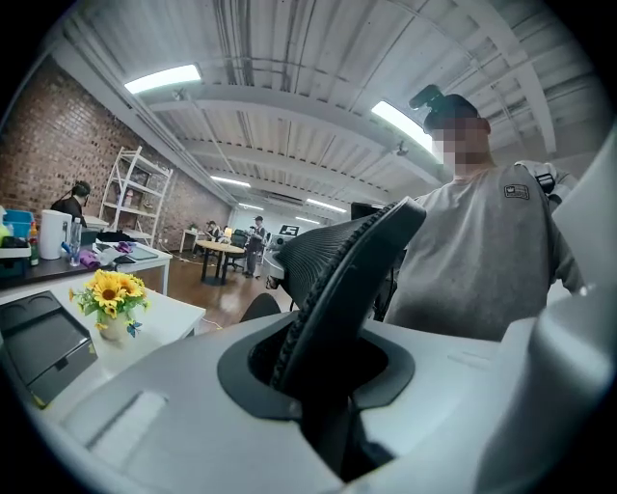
Q: Is the camera more than 200 centimetres away from pixel column 295, row 198?
A: Yes
Q: Tell me the distance from the viewpoint to pixel column 265, row 187. (in cm) No need to be exact. Spell it out.
A: Four hundred fifty-four centimetres
Q: Find the real distance, not the image one, between pixel column 222, row 161 and pixel column 342, row 148. (in cm) No need to be exact. Spell it out.
A: Three hundred thirty-five centimetres
Q: Does pixel column 221, row 218 sit beyond the 260 centimetres mark from the camera?
A: Yes
Q: Any idea how far pixel column 248, row 217 is from pixel column 295, row 198, in cm? No need to be exact. Spell it out.
A: One hundred eighty-one centimetres
Q: Tell me how far into the scene pixel column 248, row 217 sits, measured from the camera. (in cm) No need to be exact. Spell it out.
A: Four hundred ninety-one centimetres
Q: is the camera less than 530 centimetres away from pixel column 222, row 161
A: Yes
Q: Pick the farther one: pixel column 264, row 157 or pixel column 342, row 148.
A: Pixel column 264, row 157
